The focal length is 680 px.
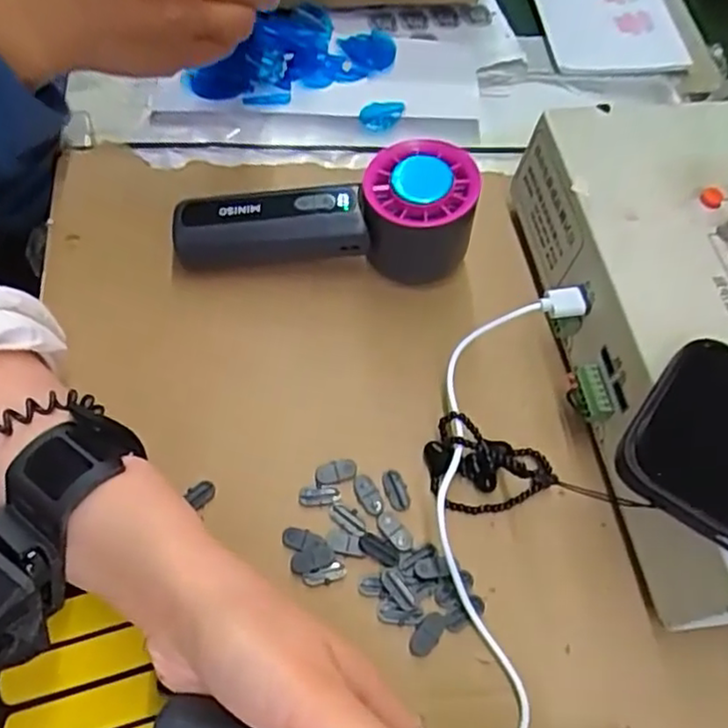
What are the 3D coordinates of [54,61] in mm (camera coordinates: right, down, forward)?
(-157, -153, 338)

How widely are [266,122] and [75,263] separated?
0.15m

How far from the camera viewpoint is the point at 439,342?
0.40 metres

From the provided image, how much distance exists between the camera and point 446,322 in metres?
0.39

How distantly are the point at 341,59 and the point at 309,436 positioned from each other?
0.824ft

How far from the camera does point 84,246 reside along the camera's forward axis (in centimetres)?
37.6

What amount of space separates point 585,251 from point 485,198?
104mm

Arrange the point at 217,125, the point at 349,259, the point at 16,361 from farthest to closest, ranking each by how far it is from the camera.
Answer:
the point at 217,125 > the point at 349,259 > the point at 16,361

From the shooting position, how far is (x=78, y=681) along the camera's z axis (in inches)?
10.39

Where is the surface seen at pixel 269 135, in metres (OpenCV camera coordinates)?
(-0.060, -0.141, 0.426)

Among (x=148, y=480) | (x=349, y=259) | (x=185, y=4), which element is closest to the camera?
(x=148, y=480)

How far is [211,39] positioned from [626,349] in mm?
250

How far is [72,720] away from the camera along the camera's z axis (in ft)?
0.84

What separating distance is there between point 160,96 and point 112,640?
33.6 centimetres

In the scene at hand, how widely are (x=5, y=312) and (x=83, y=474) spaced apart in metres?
0.09

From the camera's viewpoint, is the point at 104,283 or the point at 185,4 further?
the point at 104,283

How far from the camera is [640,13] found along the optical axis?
54.2 cm

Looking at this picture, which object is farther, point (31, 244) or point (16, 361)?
point (31, 244)

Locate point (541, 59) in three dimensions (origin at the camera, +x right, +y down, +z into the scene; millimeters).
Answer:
(119, -206, 490)

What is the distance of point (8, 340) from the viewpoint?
272mm

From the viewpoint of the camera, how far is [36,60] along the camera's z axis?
0.33m

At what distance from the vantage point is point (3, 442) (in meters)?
0.26

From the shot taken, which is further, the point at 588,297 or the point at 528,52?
the point at 528,52
